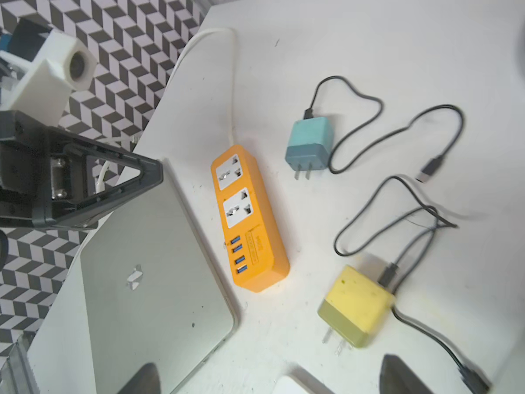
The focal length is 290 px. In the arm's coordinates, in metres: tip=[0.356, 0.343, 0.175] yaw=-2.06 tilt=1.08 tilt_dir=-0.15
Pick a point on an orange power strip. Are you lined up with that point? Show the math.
Orange power strip: at (258, 258)
Going straight down, the gripper lands at: (371, 383)
Error right in the image ≈ -0.077 m
Error up in the image ≈ 0.093 m
Image right, in the arm's axes = (cos(yaw), sin(yaw)) = (cos(-2.06), sin(-2.06)) = (-0.470, -0.883)
Image up, in the arm's axes = (-sin(yaw), cos(yaw)) = (0.883, -0.470)
Move = error right · image right + error up · image up = -0.077 · (-0.470, -0.883) + 0.093 · (0.883, -0.470) = (0.118, 0.024) m
Target = tip + move = (0.356, 0.343) + (0.118, 0.024) = (0.474, 0.367) m
Length of the move = √(0.118² + 0.024²) = 0.120 m
Lined up (within 0.02 m)? 0.120 ≥ 0.02, so no
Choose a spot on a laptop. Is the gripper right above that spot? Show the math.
Laptop: at (161, 316)
Going straight down, the gripper lands at: (371, 383)
Error right in the image ≈ -0.216 m
Error up in the image ≈ 0.061 m
Image right, in the arm's axes = (cos(yaw), sin(yaw)) = (cos(-2.06), sin(-2.06)) = (-0.470, -0.883)
Image up, in the arm's axes = (-sin(yaw), cos(yaw)) = (0.883, -0.470)
Move = error right · image right + error up · image up = -0.216 · (-0.470, -0.883) + 0.061 · (0.883, -0.470) = (0.155, 0.162) m
Target = tip + move = (0.356, 0.343) + (0.155, 0.162) = (0.511, 0.505) m
Length of the move = √(0.155² + 0.162²) = 0.224 m
Lined up (within 0.02 m)? 0.224 ≥ 0.02, so no
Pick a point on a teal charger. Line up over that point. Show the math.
Teal charger: at (310, 139)
Going straight down, the gripper lands at: (371, 383)
Error right in the image ≈ -0.014 m
Error up in the image ≈ 0.199 m
Image right, in the arm's axes = (cos(yaw), sin(yaw)) = (cos(-2.06), sin(-2.06)) = (-0.470, -0.883)
Image up, in the arm's axes = (-sin(yaw), cos(yaw)) = (0.883, -0.470)
Move = error right · image right + error up · image up = -0.014 · (-0.470, -0.883) + 0.199 · (0.883, -0.470) = (0.182, -0.081) m
Target = tip + move = (0.356, 0.343) + (0.182, -0.081) = (0.538, 0.262) m
Length of the move = √(0.182² + (-0.081)²) = 0.199 m
Lined up before moving (within 0.02 m)? 0.199 ≥ 0.02, so no
